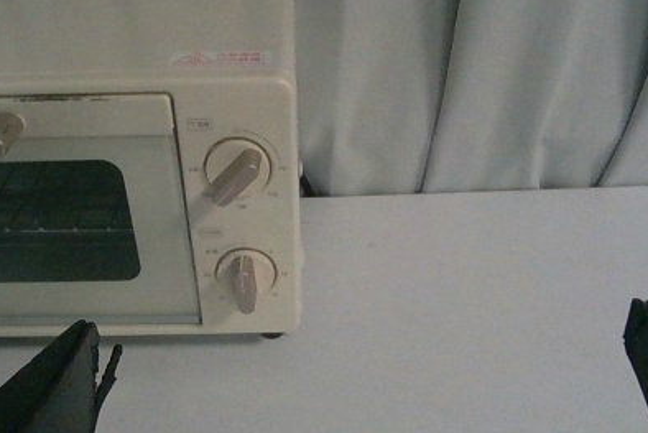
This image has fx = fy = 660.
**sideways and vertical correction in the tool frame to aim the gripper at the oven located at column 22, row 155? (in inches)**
Left by 5.9 in; down by 3.8 in

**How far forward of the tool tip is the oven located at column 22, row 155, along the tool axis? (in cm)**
Roughly 23.7 cm

